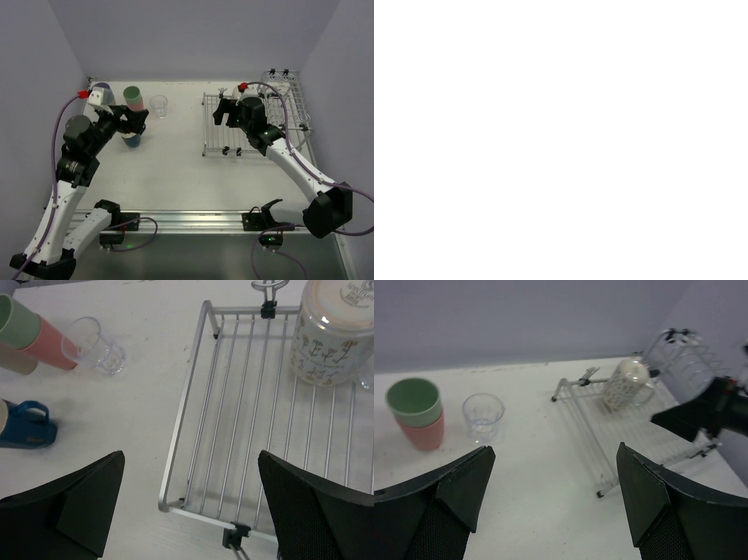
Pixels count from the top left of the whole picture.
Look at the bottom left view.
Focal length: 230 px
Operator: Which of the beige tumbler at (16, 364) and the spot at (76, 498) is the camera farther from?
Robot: The beige tumbler at (16, 364) sits farther back.
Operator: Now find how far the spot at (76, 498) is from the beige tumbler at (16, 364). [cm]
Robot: It comes to 56.3 centimeters.
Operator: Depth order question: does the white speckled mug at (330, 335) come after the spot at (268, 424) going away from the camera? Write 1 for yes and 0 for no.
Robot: 0
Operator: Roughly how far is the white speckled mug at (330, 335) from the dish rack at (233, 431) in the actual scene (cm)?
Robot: Around 19.2 centimeters, point to point.
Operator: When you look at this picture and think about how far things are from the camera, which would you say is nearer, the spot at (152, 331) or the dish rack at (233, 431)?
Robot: The dish rack at (233, 431), by the look of it.
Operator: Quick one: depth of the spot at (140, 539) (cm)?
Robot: 36.8 centimeters, roughly.
